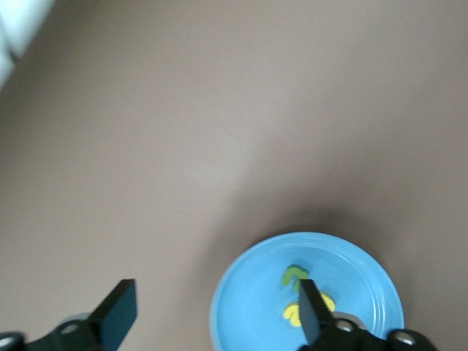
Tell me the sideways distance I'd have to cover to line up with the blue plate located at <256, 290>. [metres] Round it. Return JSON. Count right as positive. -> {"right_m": 0.03}
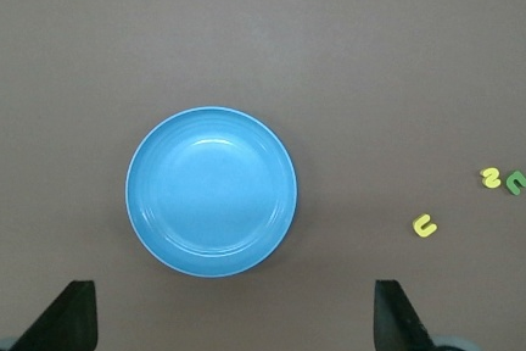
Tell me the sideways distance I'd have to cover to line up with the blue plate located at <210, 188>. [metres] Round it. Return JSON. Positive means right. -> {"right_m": -0.06}
